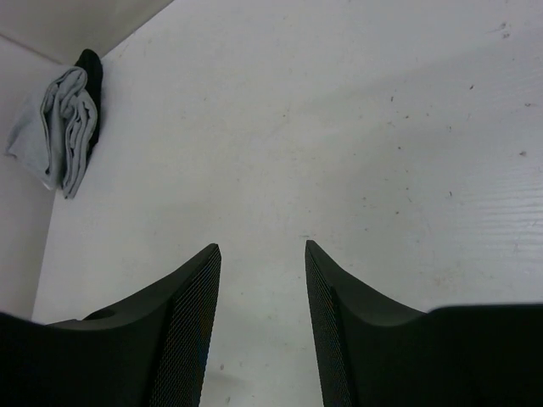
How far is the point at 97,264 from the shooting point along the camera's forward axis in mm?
499

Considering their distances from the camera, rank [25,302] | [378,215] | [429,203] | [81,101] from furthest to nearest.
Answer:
[25,302], [81,101], [378,215], [429,203]

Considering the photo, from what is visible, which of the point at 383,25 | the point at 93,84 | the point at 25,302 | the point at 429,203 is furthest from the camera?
the point at 25,302

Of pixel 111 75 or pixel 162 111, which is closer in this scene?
pixel 162 111

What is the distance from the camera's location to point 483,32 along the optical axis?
21.6 centimetres

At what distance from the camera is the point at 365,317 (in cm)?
6.8

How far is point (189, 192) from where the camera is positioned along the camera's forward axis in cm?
38.5

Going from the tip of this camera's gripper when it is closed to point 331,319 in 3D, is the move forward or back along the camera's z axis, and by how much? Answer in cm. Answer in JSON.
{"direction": "back", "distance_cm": 6.2}

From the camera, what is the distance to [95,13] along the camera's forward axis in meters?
0.602

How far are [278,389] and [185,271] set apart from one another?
198 millimetres

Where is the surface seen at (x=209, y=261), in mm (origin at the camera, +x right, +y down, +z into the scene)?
(-24, 21, 129)

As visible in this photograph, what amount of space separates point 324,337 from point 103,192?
1.716 ft

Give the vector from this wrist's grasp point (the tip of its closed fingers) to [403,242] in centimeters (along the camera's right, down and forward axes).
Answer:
(9.2, 0.5, 7.4)

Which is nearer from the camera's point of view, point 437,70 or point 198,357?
point 198,357

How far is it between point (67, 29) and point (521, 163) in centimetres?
78.5

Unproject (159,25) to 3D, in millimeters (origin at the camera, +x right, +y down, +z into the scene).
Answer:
(-180, -287, 521)

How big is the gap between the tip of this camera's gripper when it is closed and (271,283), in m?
0.144

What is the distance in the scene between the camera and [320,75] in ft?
0.969

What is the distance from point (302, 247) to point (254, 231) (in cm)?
5.7

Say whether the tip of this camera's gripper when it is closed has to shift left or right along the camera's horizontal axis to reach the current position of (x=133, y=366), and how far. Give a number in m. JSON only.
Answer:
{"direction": "left", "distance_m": 0.021}

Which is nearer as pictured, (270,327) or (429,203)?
(429,203)

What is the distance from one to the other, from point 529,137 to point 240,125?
0.247 m

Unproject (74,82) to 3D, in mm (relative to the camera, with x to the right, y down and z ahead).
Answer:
(-333, -208, 553)

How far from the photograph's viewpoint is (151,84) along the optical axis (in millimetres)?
500

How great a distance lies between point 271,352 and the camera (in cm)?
27.2

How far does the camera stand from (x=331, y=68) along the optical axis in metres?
0.289

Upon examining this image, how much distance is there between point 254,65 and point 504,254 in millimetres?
289
